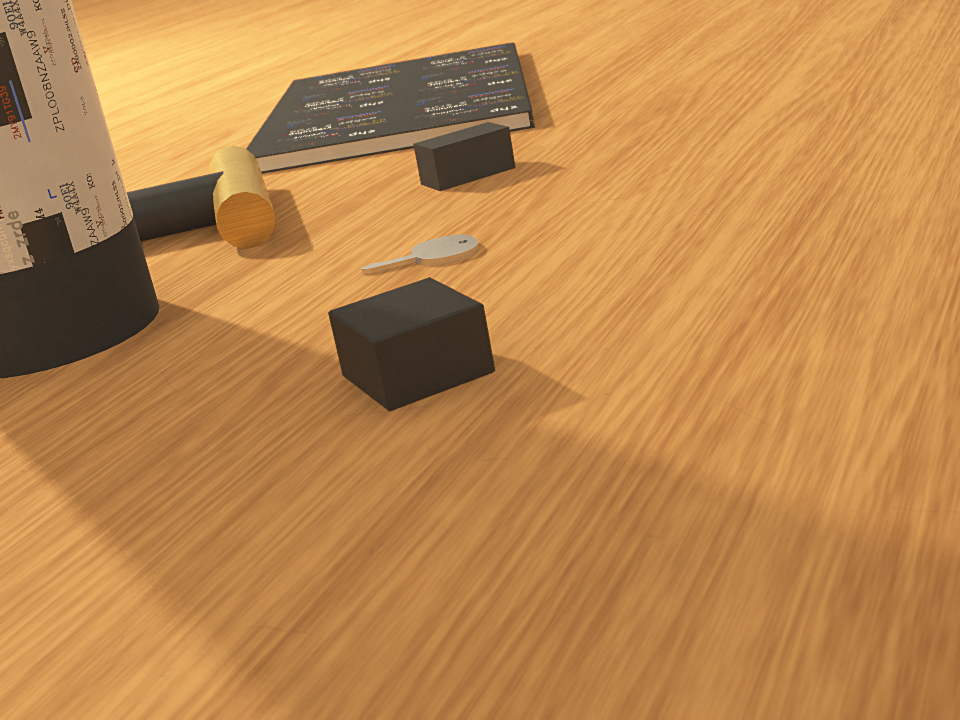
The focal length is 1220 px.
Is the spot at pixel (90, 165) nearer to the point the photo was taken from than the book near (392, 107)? yep
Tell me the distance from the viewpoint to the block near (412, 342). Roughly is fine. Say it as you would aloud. thirty-seven centimetres
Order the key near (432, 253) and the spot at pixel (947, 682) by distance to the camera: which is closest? the spot at pixel (947, 682)
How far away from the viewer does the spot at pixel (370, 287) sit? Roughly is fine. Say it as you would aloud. forty-nine centimetres
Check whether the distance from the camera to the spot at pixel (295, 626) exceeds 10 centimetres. yep
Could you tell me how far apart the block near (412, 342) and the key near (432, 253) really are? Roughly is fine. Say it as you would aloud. fourteen centimetres
